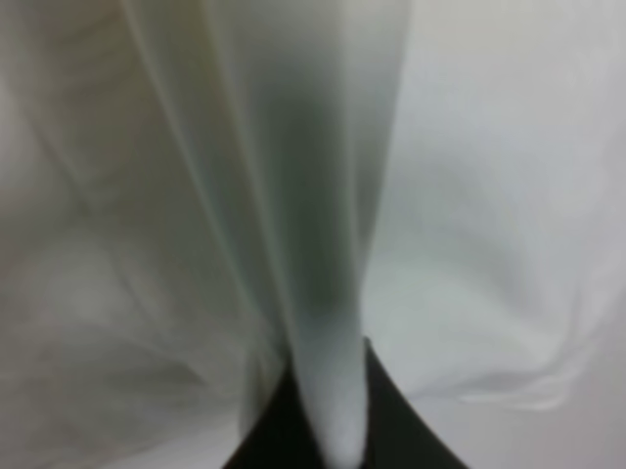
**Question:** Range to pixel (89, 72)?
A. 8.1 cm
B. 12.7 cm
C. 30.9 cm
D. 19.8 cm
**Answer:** B

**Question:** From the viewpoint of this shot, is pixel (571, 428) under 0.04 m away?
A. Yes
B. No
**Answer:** B

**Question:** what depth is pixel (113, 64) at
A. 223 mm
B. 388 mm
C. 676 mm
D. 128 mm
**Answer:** D

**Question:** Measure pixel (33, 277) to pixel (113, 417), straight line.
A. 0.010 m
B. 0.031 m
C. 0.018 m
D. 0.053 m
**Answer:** D

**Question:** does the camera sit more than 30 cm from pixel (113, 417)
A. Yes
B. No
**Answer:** B

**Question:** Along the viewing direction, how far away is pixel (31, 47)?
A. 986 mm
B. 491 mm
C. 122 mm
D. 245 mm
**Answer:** C

